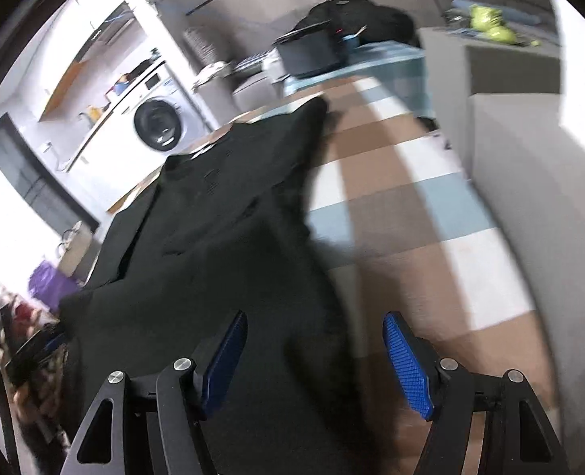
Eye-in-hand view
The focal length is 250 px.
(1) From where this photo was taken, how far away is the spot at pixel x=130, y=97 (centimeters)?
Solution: 147.0
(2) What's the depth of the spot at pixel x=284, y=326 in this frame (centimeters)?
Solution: 14.8
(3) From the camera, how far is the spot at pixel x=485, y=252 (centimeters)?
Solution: 12.8
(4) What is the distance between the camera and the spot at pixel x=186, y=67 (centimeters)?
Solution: 137.3
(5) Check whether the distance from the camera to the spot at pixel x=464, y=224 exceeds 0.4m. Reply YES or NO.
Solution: NO.
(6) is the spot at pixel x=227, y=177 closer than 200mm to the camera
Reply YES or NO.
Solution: NO.
